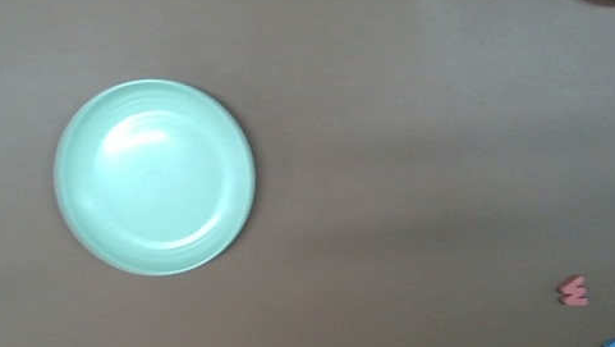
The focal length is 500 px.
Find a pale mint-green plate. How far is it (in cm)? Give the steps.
Location: (155, 174)
Edge pixels: (55, 185), (254, 169)
Span in pixels = √((254 - 55)² + (185 - 169)²) = 200 px
Physical span ≈ 20.4 cm
Depth = focal length × physical span / span in pixels = 500 × 20.4 / 200 = 51.0 cm
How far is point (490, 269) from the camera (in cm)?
55.8
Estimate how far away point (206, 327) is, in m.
0.57
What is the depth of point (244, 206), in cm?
51.5
